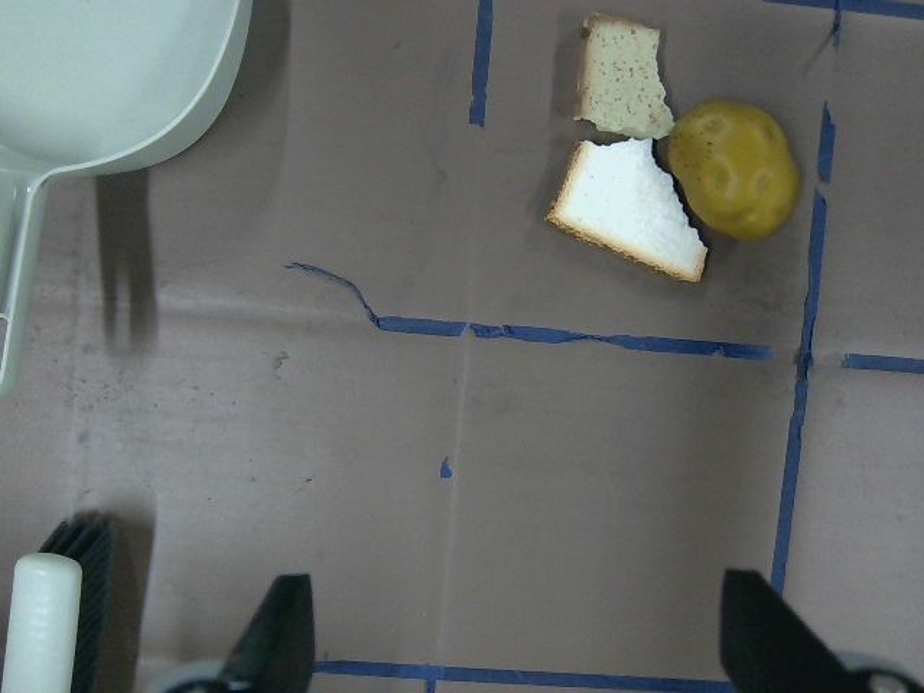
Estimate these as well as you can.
<question>Would shifting the gripper slightly leftward, as seen by the camera, bring it nearer to the dustpan?</question>
<answer>yes</answer>
<question>Suppose the dustpan moved straight down the image without any sideways drift. Would it end up in the right half of the frame?</question>
<answer>no</answer>
